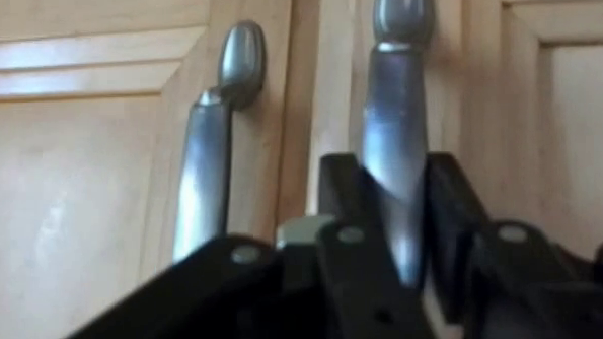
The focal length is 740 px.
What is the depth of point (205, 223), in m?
0.199
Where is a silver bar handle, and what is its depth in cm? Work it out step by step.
Pixel: (395, 126)
Edge pixels: (363, 122), (426, 124)
Size in the image = sqrt((426 - 363)**2 + (124 - 122)**2) = 63 px
Real size ~ 1.4 cm
Depth = focal length * real size / size in the image = 740 * 1.4 / 63 = 16.4 cm
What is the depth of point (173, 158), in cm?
24.1
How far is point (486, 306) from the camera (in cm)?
12.8
